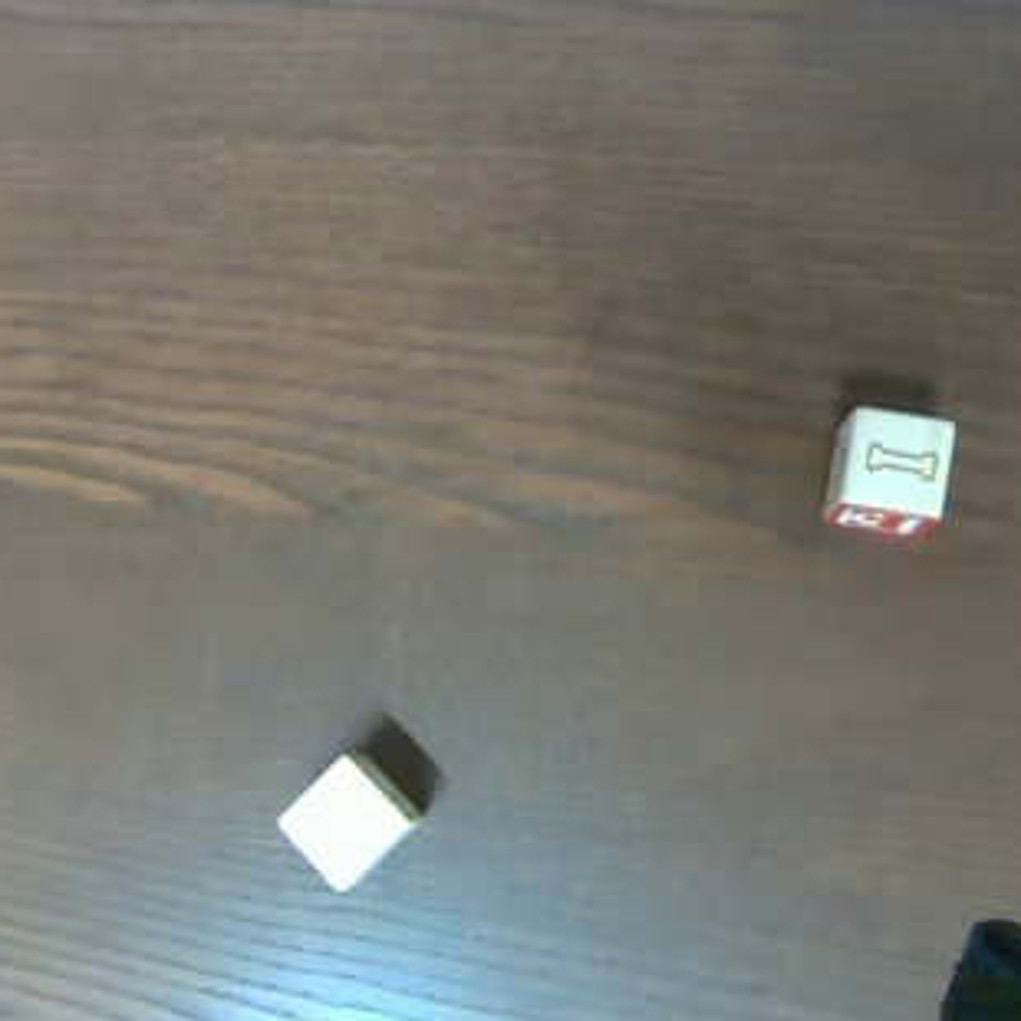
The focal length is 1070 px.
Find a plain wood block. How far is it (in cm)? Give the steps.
Location: (350, 818)
Endpoints: (310, 858), (387, 782)
Size in pixels = sqrt((387 - 310)^2 + (858 - 782)^2) = 108 px
Physical size: about 3.3 cm
Distance = focal length * physical size / size in pixels = 1070 * 3.3 / 108 = 32.7 cm
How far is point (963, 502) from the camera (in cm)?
34.3
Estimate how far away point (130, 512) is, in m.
0.39
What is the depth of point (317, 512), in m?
0.38
